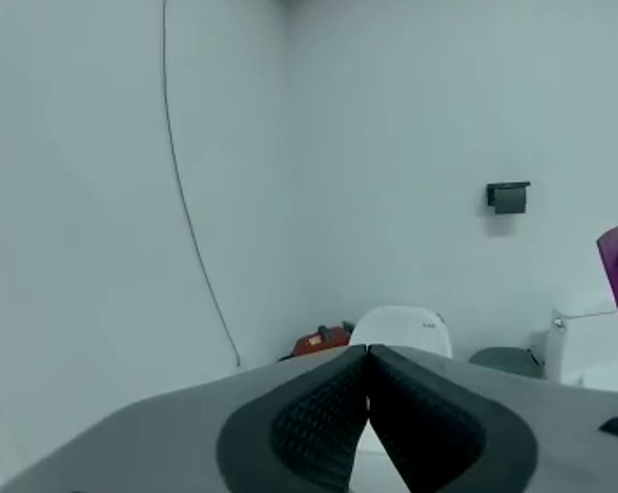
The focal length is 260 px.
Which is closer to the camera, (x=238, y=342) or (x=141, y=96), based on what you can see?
(x=141, y=96)

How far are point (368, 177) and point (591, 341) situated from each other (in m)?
1.242

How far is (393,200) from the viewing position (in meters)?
1.272

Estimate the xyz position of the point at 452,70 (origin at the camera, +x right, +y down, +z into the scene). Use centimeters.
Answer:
(67.3, -86.6, 98.9)

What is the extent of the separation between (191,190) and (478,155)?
126.1 cm

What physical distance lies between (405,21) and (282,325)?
1808 mm

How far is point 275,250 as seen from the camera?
4.662 feet

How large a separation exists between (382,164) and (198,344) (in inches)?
46.64

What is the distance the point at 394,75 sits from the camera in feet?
3.767

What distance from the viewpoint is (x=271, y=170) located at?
1.388m

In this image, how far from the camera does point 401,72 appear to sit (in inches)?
44.30

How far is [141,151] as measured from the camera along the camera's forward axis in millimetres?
842

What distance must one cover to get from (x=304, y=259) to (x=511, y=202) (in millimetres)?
1169

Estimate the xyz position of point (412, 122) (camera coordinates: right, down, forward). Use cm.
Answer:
(50.0, -62.1, 114.8)

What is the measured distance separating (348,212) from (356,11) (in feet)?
3.999

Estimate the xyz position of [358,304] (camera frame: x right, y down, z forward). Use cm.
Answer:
(27.6, 33.7, 148.1)

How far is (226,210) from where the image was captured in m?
1.164

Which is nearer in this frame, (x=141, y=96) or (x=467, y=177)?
(x=141, y=96)

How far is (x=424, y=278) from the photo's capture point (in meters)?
1.249

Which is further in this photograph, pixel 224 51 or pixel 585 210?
pixel 224 51

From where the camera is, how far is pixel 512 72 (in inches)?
32.79
